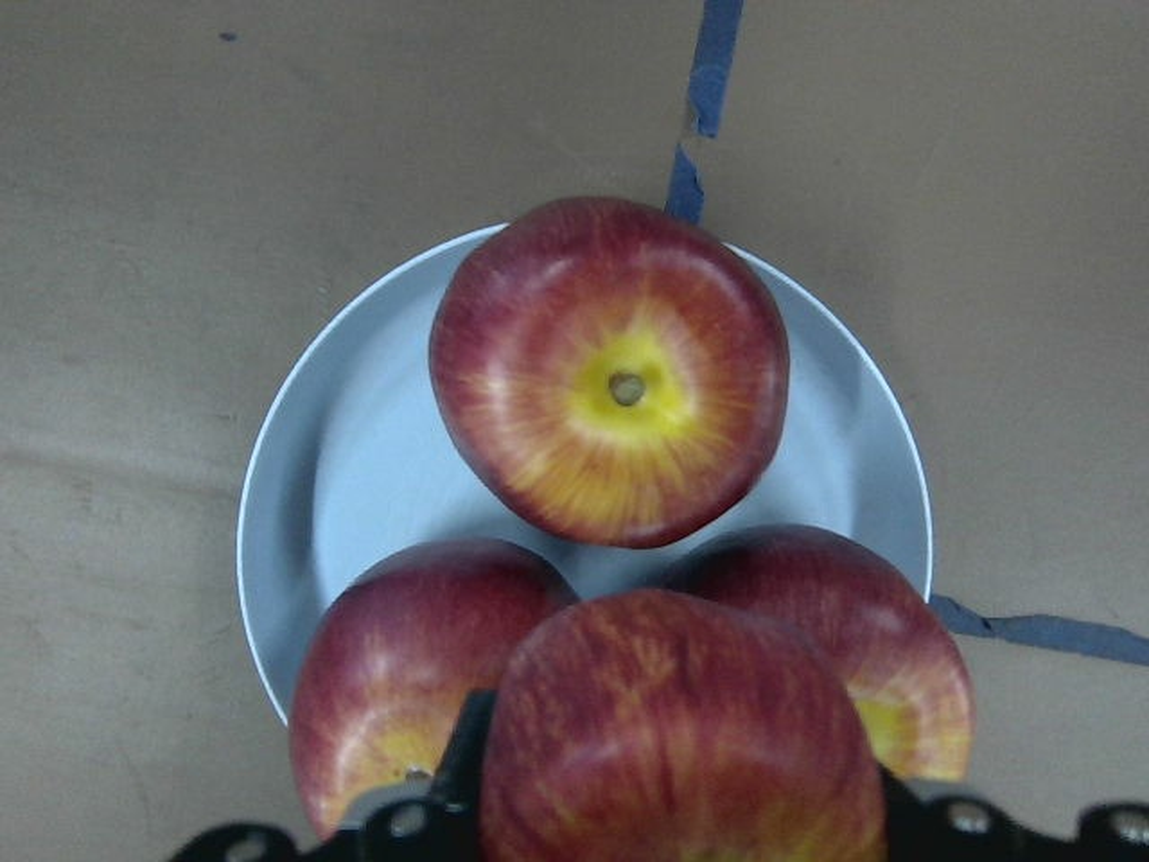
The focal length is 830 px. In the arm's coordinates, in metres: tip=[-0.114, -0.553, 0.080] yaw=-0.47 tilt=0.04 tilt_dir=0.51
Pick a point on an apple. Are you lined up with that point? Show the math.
Apple: pixel (683, 735)
Where the gripper would land: (616, 613)
Error right in the picture ≈ 0.002 m
Error up in the picture ≈ 0.022 m, after correcting for the viewing angle (in raw pixels, the point is below the landing spot)
Picture right, in the arm's axes = (cos(yaw), sin(yaw)) = (cos(-0.47), sin(-0.47)) = (0.892, -0.453)
Picture up, in the arm's axes = (-sin(yaw), cos(yaw)) = (0.453, 0.892)
Move = error right * picture right + error up * picture up = 0.002 * (0.892, -0.453) + 0.022 * (0.453, 0.892) = (0.012, 0.019) m
Target = tip + move = (-0.114, -0.553) + (0.012, 0.019) = (-0.102, -0.534) m
Distance to move = sqrt(0.012^2 + 0.019^2) = 0.022 m
Lined up (within 0.02 m)? 0.022 >= 0.02, so no
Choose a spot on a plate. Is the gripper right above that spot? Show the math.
Plate: pixel (359, 469)
Where the gripper would land: (616, 613)
Error right in the picture ≈ -0.070 m
Error up in the picture ≈ 0.044 m
Picture right, in the arm's axes = (cos(yaw), sin(yaw)) = (cos(-0.47), sin(-0.47)) = (0.892, -0.453)
Picture up, in the arm's axes = (-sin(yaw), cos(yaw)) = (0.453, 0.892)
Move = error right * picture right + error up * picture up = -0.070 * (0.892, -0.453) + 0.044 * (0.453, 0.892) = (-0.043, 0.071) m
Target = tip + move = (-0.114, -0.553) + (-0.043, 0.071) = (-0.157, -0.482) m
Distance to move = sqrt((-0.043)^2 + 0.071^2) = 0.083 m
Lined up (within 0.02 m)? 0.083 >= 0.02, so no
